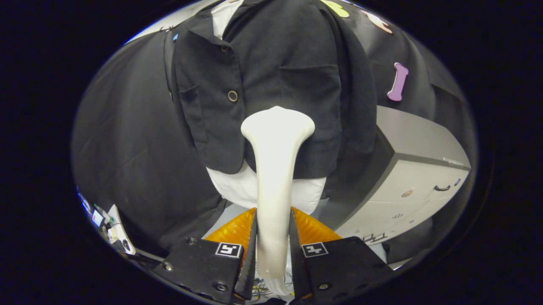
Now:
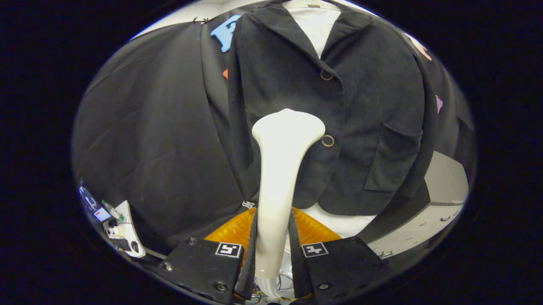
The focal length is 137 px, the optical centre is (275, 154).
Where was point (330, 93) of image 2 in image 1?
[227, 59]
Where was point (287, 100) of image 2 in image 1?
[201, 74]
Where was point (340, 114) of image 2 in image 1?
[236, 70]
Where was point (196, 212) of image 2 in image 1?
[178, 209]
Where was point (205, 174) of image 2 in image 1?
[178, 168]
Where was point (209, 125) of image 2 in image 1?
[174, 121]
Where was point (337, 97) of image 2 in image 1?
[232, 60]
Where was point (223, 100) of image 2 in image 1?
hidden
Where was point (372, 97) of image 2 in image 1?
[263, 49]
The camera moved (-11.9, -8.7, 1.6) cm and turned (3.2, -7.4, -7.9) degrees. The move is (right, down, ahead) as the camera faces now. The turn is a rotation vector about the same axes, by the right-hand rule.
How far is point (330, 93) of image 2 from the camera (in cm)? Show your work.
Same point in image 1: (227, 59)
Lens distortion: too large to triangulate
Estimated depth: about 17.7 cm
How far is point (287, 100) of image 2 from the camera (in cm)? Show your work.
Same point in image 1: (201, 74)
Lens distortion: too large to triangulate
Estimated depth: about 21.3 cm
